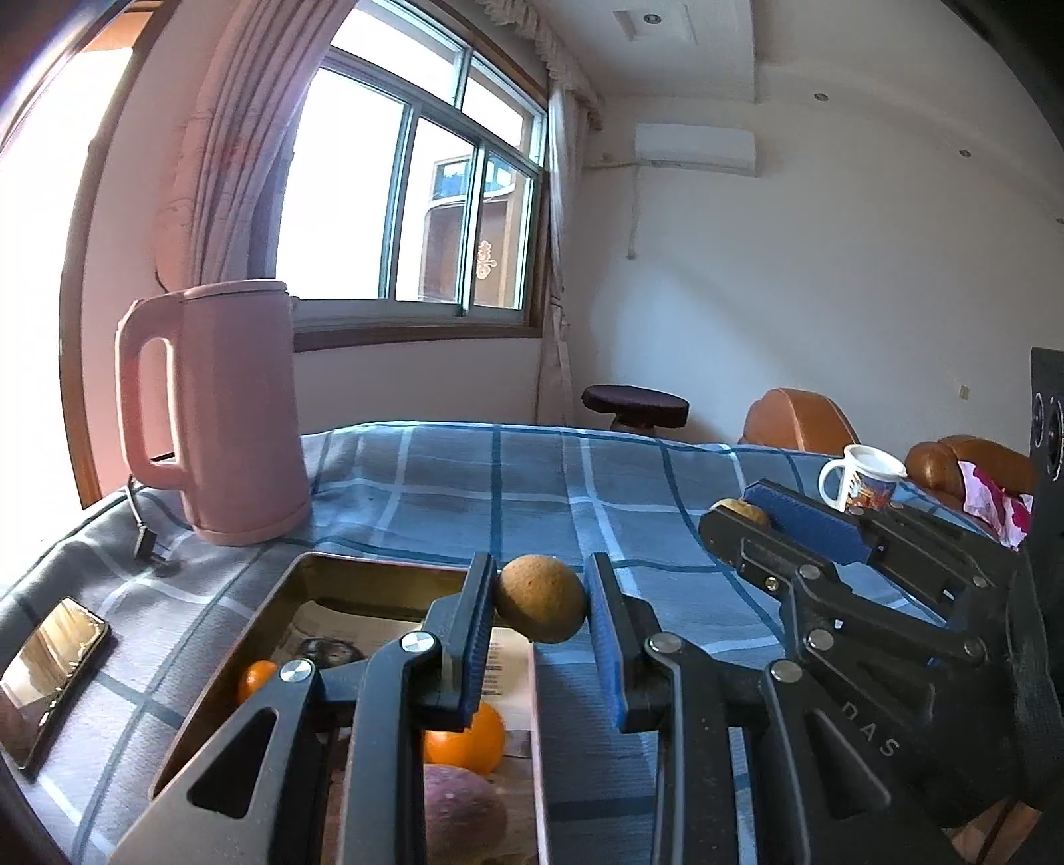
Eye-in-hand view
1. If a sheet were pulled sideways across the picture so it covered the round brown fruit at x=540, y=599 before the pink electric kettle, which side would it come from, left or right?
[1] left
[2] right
2
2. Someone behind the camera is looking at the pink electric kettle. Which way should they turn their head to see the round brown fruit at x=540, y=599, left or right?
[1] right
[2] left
1
